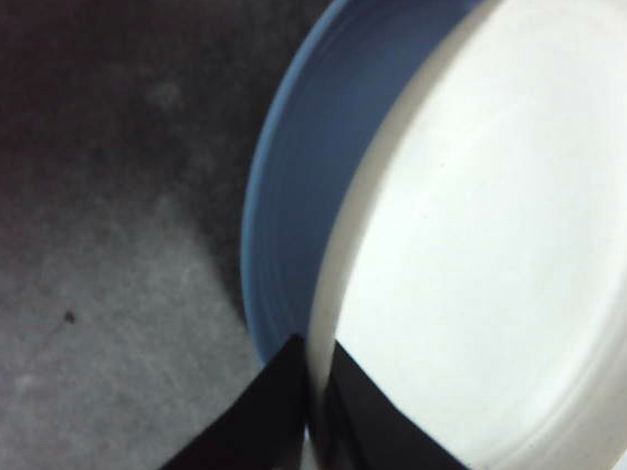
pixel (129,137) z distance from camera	144mm
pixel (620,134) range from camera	190mm
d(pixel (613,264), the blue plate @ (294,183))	150mm
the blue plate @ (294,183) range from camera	167mm
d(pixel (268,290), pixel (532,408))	128mm
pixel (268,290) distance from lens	173mm
